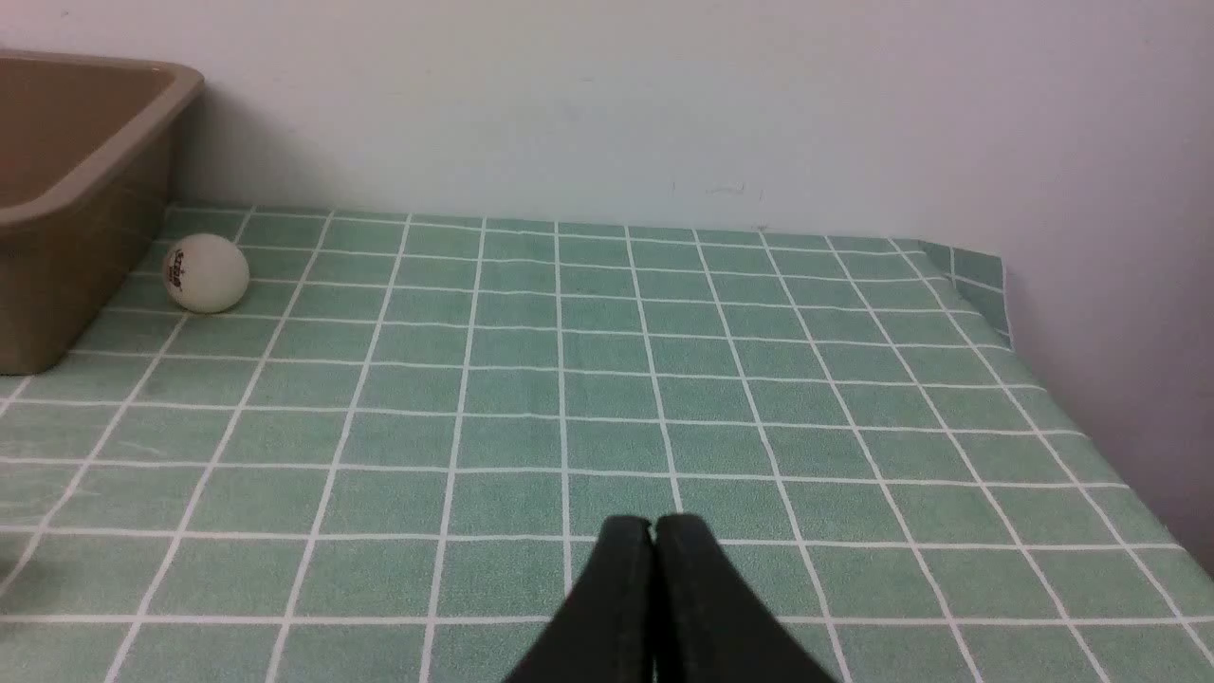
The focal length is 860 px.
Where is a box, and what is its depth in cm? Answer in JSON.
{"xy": [85, 198], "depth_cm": 35.9}
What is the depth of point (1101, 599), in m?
0.348
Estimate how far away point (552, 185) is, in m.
0.582
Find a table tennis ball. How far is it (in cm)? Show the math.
Position in the image: (206, 274)
Endpoints: (206, 233), (206, 313)
Size in the image = 313 - 233 = 80 px
Physical size: about 4.1 cm
Distance from the camera = focal length * physical size / size in the image = 860 * 4.1 / 80 = 44.1 cm
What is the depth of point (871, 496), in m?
0.386
